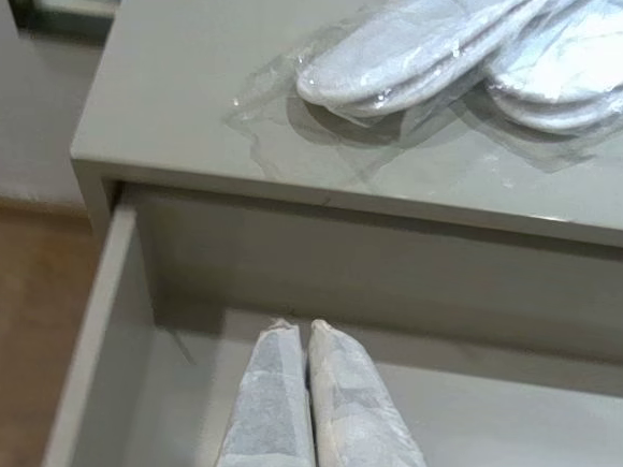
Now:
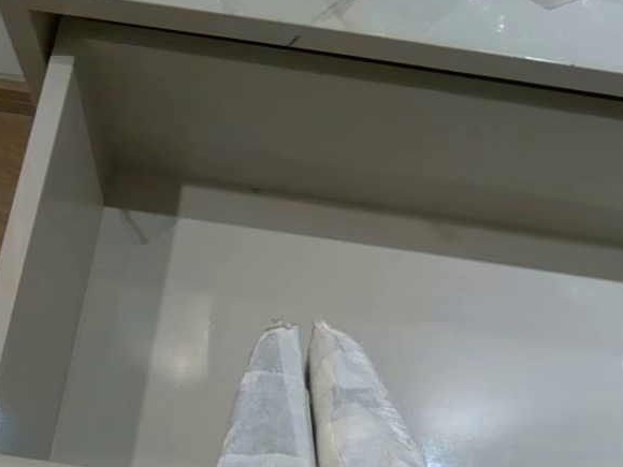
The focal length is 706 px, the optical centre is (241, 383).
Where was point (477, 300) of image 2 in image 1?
[501, 417]
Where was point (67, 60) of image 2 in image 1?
[129, 214]
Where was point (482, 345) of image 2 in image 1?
[507, 460]
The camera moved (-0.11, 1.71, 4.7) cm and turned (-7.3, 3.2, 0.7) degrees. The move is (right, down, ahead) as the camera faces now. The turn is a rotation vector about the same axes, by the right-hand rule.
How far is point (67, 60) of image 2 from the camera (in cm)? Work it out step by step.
Match in image 1: (129, 214)
Lens distortion: small
Corrected for the turn = (129, 214) rotated by (7.3, -3.2, -0.7) degrees = (80, 115)
Disparity in y = 115 - 60 = 55 px
Pixels from centre = 115 - 383 = -268 px
Depth = (focal length * move down - pixels from centre * move ahead) / disparity = (706 * 1.71 - (-268) * 4.7) / 55 = (1207.26 - (-1259.6)) / 55 = 2466.86 / 55 = 44.9 cm
